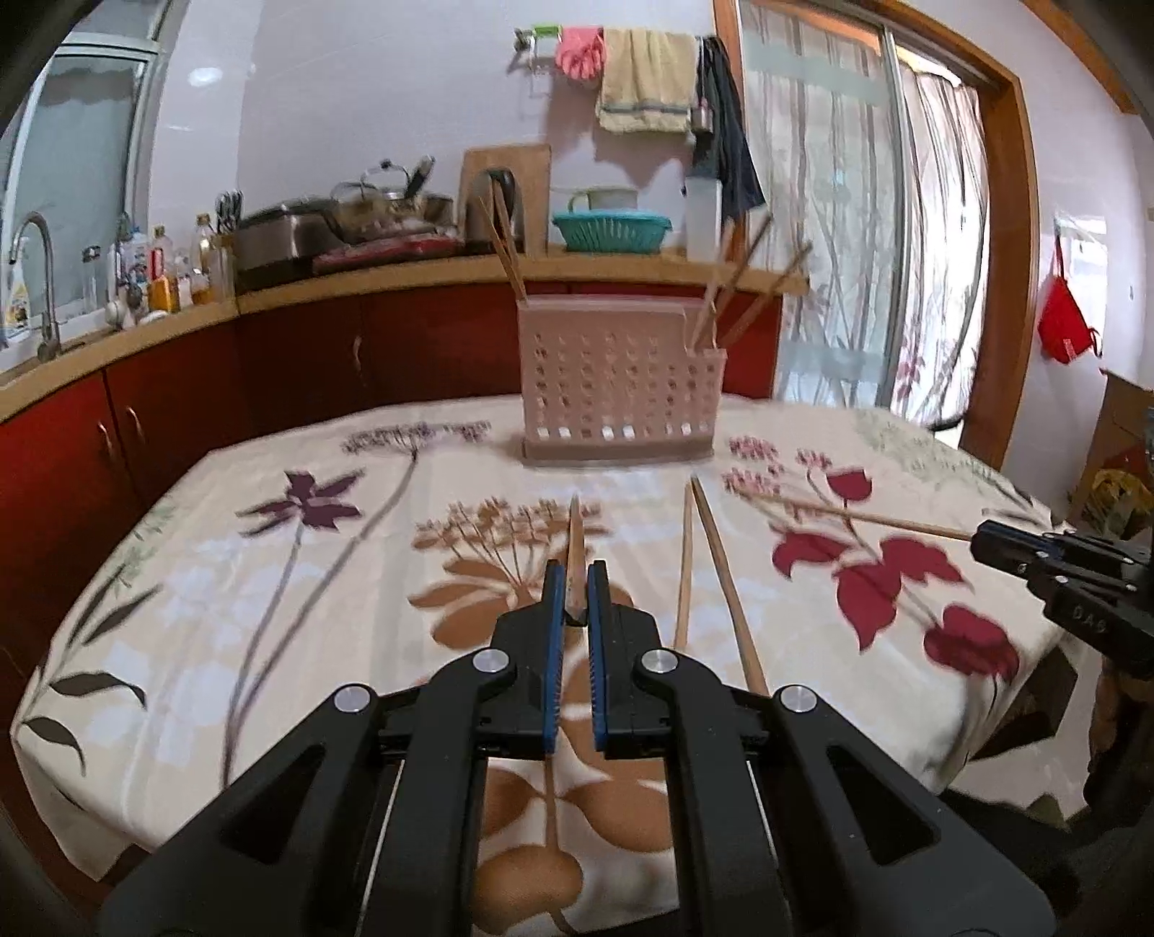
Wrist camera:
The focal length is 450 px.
depth of the wooden chopstick at pixel (x=751, y=665)
A) 638 mm B) 356 mm C) 199 mm
C
Width of the pink perforated utensil basket at pixel (x=614, y=385) please.
A) 461 mm B) 739 mm C) 179 mm D) 287 mm
C
Please determine how far apart the pink perforated utensil basket at pixel (x=614, y=385) and the wooden chopstick at pixel (x=751, y=665) are.
A) 248 mm B) 486 mm
A
